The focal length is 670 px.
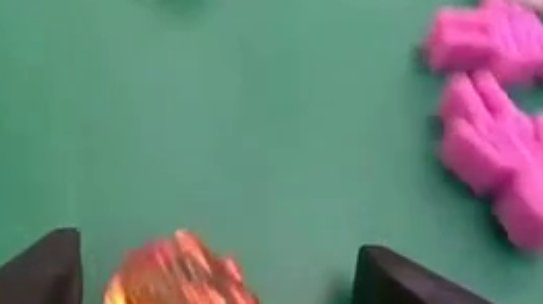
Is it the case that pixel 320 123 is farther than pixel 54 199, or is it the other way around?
pixel 320 123

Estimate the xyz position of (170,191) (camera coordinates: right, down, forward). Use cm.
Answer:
(-1.9, 0.7, 12.2)

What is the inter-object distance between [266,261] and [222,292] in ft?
0.058

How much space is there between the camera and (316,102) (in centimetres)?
14.2

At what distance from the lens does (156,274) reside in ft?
0.328

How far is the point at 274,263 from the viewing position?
0.387 feet

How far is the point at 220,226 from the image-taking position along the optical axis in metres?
0.120

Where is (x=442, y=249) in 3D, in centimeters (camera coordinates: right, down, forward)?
(3.0, 1.7, 12.7)

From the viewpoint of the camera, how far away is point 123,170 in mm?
122

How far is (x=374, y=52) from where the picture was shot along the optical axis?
0.504ft

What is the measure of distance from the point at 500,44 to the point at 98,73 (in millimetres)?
82

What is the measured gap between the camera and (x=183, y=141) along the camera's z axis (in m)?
0.129

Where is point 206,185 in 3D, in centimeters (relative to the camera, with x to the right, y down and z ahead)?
(-1.2, 0.6, 12.4)

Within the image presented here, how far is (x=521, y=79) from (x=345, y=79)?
3.7 cm

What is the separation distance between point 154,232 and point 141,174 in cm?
1.2

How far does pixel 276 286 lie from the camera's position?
0.116 meters

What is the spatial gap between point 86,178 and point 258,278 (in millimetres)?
35

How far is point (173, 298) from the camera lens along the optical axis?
3.87 inches

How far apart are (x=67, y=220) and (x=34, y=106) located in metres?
0.026
